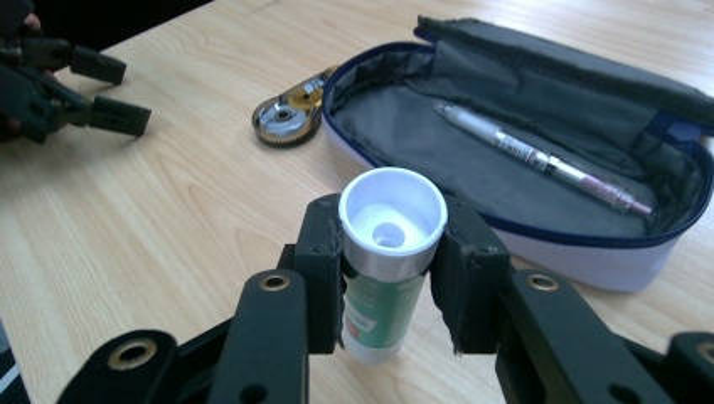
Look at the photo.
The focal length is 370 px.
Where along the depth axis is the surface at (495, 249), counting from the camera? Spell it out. three inches
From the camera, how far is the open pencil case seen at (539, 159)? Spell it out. nine inches
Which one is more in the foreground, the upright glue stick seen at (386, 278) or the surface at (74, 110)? the upright glue stick seen at (386, 278)
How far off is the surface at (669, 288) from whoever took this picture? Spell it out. seven inches
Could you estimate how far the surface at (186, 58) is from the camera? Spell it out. fifteen inches
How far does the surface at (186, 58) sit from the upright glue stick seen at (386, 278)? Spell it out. fifteen inches
